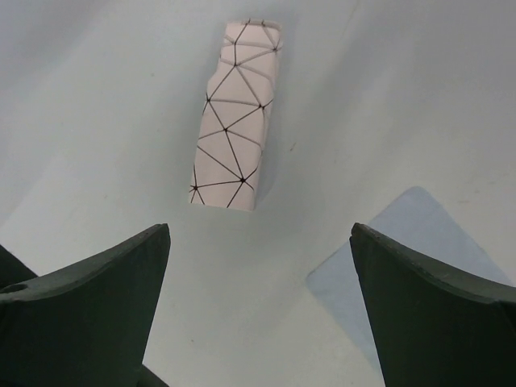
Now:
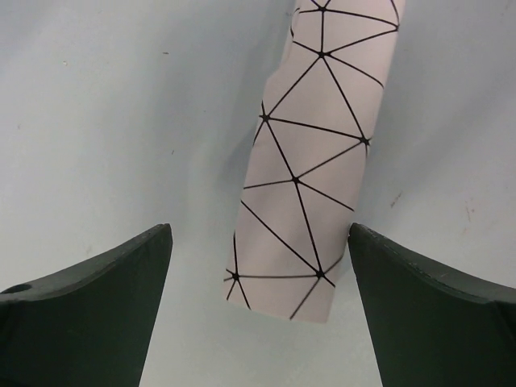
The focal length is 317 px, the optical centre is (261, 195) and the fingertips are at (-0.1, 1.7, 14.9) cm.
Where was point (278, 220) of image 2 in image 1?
[218, 153]
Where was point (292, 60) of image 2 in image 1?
[220, 70]
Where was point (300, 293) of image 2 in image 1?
[232, 191]
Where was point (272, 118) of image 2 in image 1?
[212, 100]
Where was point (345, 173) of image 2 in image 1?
[252, 124]
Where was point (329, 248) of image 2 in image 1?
[247, 165]
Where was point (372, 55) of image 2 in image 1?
[263, 63]
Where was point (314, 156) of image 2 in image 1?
[235, 117]
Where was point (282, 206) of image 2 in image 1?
[219, 145]
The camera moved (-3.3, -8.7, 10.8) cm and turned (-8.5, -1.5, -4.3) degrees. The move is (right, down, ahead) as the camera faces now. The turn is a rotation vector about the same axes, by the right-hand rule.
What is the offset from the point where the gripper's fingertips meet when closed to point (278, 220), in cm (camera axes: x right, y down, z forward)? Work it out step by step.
Match in image 1: (218, 153)
Lens distortion: small
Without the rotation = (218, 153) rotated by (8.5, 1.5, 4.3) degrees = (230, 101)
Shift in y = 101 - 220 = -119 px
Pixels from centre = 101 - 195 = -94 px
Depth = (focal length · move down - pixels from centre · move ahead) / shift = (317 · (-8.7) - (-94) · 10.8) / (-119) = (-2757.9 - (-1015.2)) / (-119) = -1742.7 / (-119) = 14.6 cm
Right of the camera = (x - centre x) · depth / focal length = (278 - 261) · 14.6 / 317 = 0.8 cm
Down from the camera = (y - centre y) · depth / focal length = (220 - 195) · 14.6 / 317 = 1.2 cm
Offset = (right, down, depth) - fingertips = (0.8, 1.2, 14.6) - (-0.1, 1.7, 14.9) = (0.9, -0.5, -0.3) cm
Between the fingers? yes
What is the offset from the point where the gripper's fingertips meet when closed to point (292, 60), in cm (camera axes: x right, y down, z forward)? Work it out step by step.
Match in image 1: (220, 70)
Lens distortion: small
Without the rotation = (220, 70) rotated by (8.5, 1.5, 4.3) degrees = (238, 10)
Shift in x = 238 - 292 = -54 px
Pixels from centre = 238 - 261 = -23 px
Depth = (focal length · move right - pixels from centre · move ahead) / shift = (317 · (-3.3) - (-23) · 10.8) / (-54) = (-1046.1 - (-248.4)) / (-54) = -797.7 / (-54) = 14.8 cm
Right of the camera = (x - centre x) · depth / focal length = (292 - 261) · 14.8 / 317 = 1.4 cm
Down from the camera = (y - centre y) · depth / focal length = (60 - 195) · 14.8 / 317 = -6.3 cm
Offset = (right, down, depth) - fingertips = (1.4, -6.3, 14.8) - (-0.1, 1.7, 14.9) = (1.5, -8.0, -0.1) cm
Between the fingers? no
